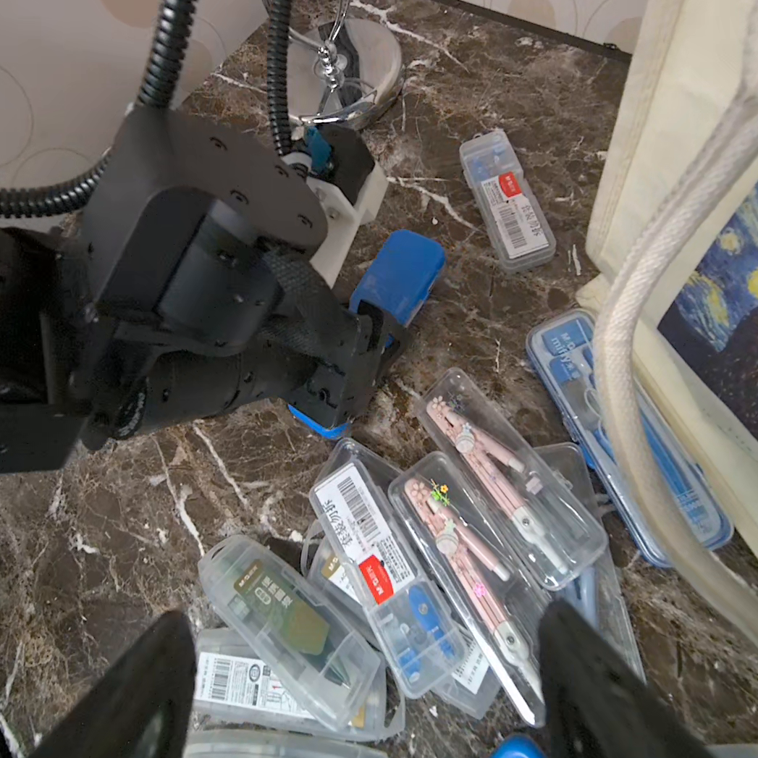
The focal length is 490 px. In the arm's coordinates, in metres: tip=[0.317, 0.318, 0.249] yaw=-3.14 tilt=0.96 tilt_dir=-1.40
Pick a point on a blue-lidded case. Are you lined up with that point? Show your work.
Blue-lidded case: at (561, 341)
Spot straight below the gripper: (447, 626)
Offset right in the picture ~ 0.088 m
Offset up in the picture ~ 0.164 m
Picture right, in the arm's axes = (cos(yaw), sin(yaw)) = (cos(-3.14), sin(-3.14)) = (-1.000, -0.002)
Picture up, in the arm's axes = (-sin(yaw), cos(yaw)) = (0.002, -1.000)
Move = offset right * picture right + offset up * picture up = 0.088 * (-1.000, -0.002) + 0.164 * (0.002, -1.000) = (-0.088, -0.164) m
Target = tip + move = (0.317, 0.318) + (-0.088, -0.164) = (0.229, 0.154) m
Distance to move = sqrt((-0.088)**2 + (-0.164)**2) = 0.186 m
Lined up (within 0.02 m)? 0.186 >= 0.02, so no
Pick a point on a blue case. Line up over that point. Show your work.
Blue case: at (401, 274)
Spot straight below the gripper: (447, 626)
Offset right in the picture ~ -0.019 m
Offset up in the picture ~ 0.216 m
Picture right, in the arm's axes = (cos(yaw), sin(yaw)) = (cos(-3.14), sin(-3.14)) = (-1.000, -0.002)
Picture up, in the arm's axes = (-sin(yaw), cos(yaw)) = (0.002, -1.000)
Move = offset right * picture right + offset up * picture up = -0.019 * (-1.000, -0.002) + 0.216 * (0.002, -1.000) = (0.019, -0.216) m
Target = tip + move = (0.317, 0.318) + (0.019, -0.216) = (0.336, 0.102) m
Distance to move = sqrt(0.019**2 + (-0.216)**2) = 0.217 m
Lined up to begin with (within 0.02 m)? 0.217 >= 0.02, so no
